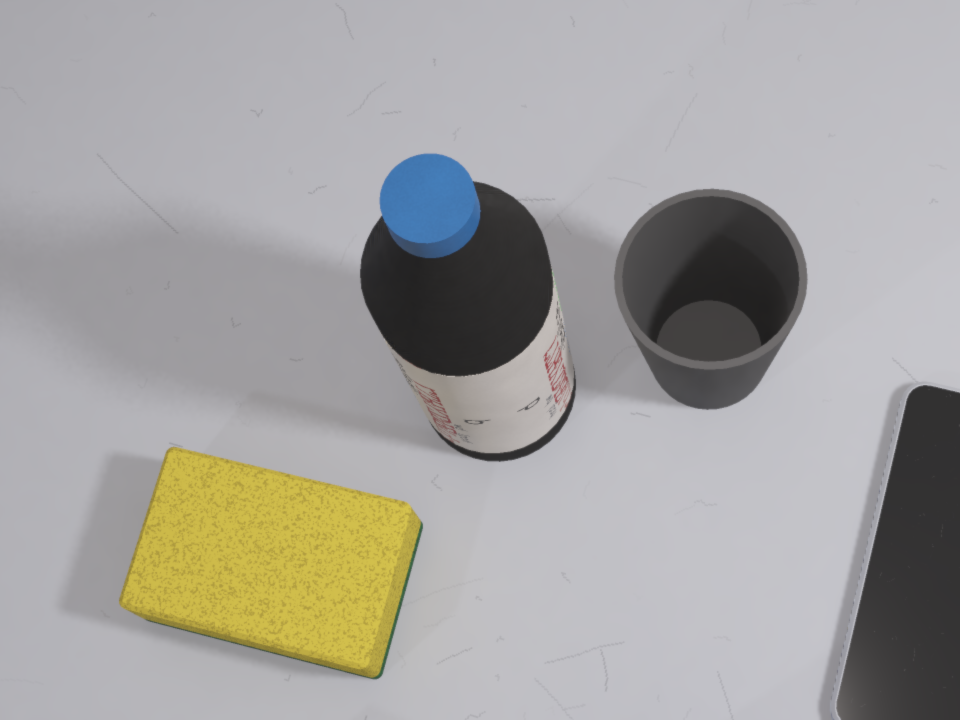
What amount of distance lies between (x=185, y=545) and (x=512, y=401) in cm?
14.8

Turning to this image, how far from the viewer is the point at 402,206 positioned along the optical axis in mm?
546

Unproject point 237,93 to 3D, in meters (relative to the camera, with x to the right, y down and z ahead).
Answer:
(-0.110, -0.121, 0.798)

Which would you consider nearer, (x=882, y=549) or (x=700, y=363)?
(x=700, y=363)

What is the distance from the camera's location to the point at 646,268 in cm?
68.6

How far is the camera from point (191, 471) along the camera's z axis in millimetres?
710

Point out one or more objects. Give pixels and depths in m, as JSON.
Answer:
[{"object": "bottle", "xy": [469, 309], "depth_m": 0.579}, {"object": "cup", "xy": [710, 293], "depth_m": 0.733}]

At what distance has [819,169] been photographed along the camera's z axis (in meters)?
0.755

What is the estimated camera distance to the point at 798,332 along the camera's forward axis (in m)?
0.735

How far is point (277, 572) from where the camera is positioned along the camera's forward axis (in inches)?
27.31

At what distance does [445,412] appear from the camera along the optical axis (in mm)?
670

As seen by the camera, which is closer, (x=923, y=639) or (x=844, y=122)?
(x=923, y=639)

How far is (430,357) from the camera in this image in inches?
23.53

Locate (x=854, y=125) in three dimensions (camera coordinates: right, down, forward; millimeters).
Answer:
(161, -101, 759)

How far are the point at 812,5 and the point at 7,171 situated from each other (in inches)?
14.50

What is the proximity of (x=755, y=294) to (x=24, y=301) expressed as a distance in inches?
12.59

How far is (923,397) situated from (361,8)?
305 millimetres

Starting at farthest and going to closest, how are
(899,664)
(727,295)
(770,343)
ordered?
(727,295) > (899,664) > (770,343)
